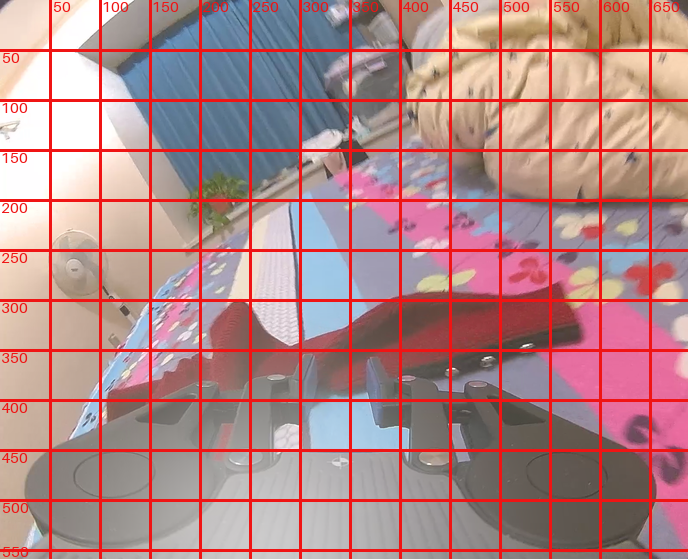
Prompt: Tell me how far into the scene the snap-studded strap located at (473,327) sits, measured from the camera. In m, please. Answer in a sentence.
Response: I'd estimate 0.3 metres.

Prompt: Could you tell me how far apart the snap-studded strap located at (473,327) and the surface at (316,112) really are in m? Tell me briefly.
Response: Around 2.3 metres, point to point.

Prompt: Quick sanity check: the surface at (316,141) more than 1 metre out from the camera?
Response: Yep

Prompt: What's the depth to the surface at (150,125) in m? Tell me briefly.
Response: Close to 2.0 metres.

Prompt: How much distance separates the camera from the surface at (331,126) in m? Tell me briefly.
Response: About 2.2 metres from the camera.

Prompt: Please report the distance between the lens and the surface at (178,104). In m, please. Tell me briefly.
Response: Approximately 2.0 metres.

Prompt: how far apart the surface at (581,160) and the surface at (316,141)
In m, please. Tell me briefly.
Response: Somewhere around 1.8 metres.

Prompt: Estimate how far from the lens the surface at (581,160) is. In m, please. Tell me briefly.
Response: Around 0.3 metres.

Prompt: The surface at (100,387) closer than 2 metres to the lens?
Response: Yep

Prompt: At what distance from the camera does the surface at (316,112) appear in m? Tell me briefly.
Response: Looks like 2.2 metres.

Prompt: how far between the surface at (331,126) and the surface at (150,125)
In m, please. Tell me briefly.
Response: Best guess: 1.5 metres.

